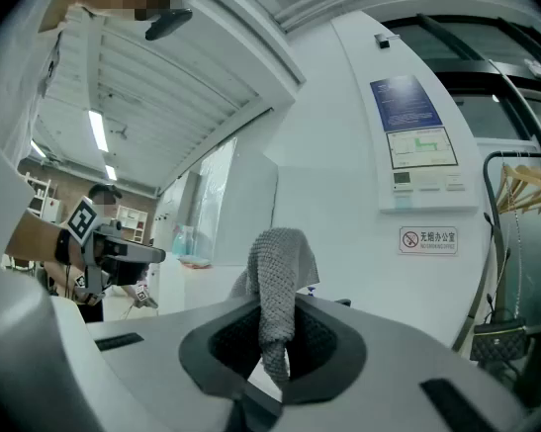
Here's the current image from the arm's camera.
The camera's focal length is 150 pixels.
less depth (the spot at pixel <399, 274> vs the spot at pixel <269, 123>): spot at pixel <399, 274>
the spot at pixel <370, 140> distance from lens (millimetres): 642
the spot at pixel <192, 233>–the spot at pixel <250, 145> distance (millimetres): 1005
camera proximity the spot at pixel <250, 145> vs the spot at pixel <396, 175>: spot at pixel <396, 175>
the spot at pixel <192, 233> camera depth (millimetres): 780
